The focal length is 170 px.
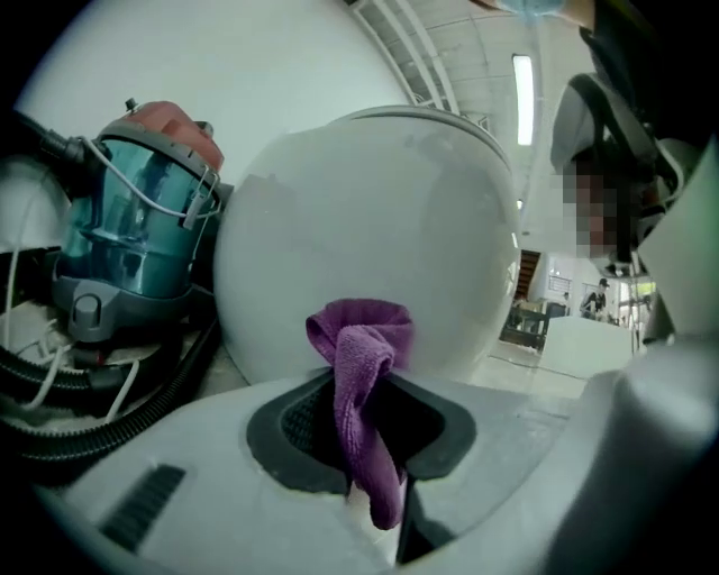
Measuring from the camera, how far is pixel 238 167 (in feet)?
1.72

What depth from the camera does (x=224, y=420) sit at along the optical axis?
0.04 m

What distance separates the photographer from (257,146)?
0.55 metres

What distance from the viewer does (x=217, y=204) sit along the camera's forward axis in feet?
0.98
